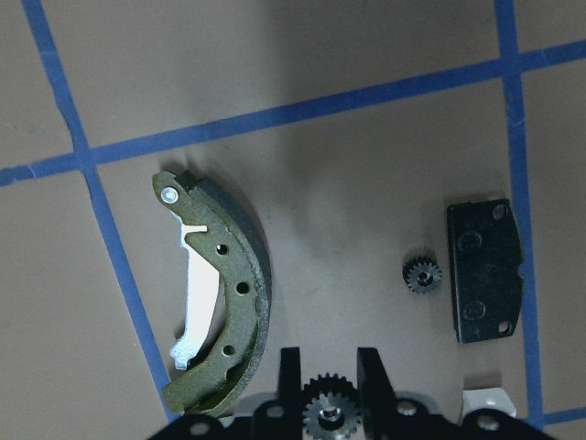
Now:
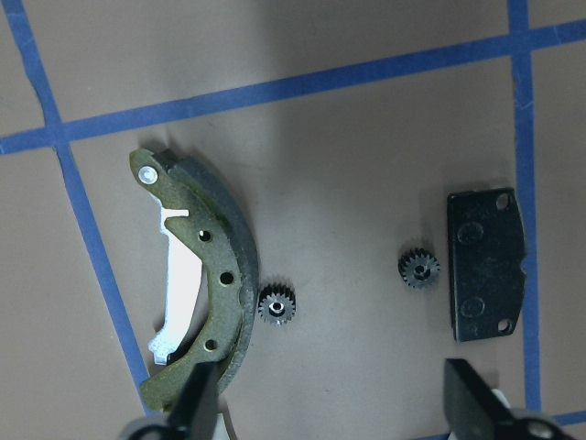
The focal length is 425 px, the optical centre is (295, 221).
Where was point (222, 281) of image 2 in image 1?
[239, 291]
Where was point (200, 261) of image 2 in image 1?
[218, 273]
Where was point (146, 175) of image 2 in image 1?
[167, 195]
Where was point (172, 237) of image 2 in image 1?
[192, 251]
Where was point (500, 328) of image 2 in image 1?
[500, 330]
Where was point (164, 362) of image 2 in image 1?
[184, 367]
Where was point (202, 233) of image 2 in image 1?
[220, 247]
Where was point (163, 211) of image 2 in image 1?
[183, 227]
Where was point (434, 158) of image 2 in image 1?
[433, 172]
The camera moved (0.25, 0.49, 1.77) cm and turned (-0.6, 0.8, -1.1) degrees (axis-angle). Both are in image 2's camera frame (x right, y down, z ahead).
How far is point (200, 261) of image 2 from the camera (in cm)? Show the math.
Same point in image 1: (218, 273)
Lens distortion: small
Without the rotation = (218, 273) rotated by (0.6, -0.8, 1.1) degrees = (211, 267)
Parallax in x = 211 - 200 = 11 px
Pixels from centre = 211 - 295 = -84 px
Depth = (focal length * move right - pixels from centre * move ahead) / parallax = (425 * 0.25 - (-84) * 1.77) / 11 = (106.25 - (-148.68)) / 11 = 254.93 / 11 = 23.2 cm
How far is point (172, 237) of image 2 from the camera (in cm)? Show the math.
Same point in image 1: (192, 251)
Lens distortion: small
Without the rotation = (192, 251) rotated by (0.6, -0.8, 1.1) degrees = (185, 245)
Parallax in x = 185 - 172 = 13 px
Pixels from centre = 185 - 295 = -110 px
Depth = (focal length * move right - pixels from centre * move ahead) / parallax = (425 * 0.25 - (-110) * 1.77) / 13 = (106.25 - (-194.7)) / 13 = 300.95 / 13 = 23.1 cm
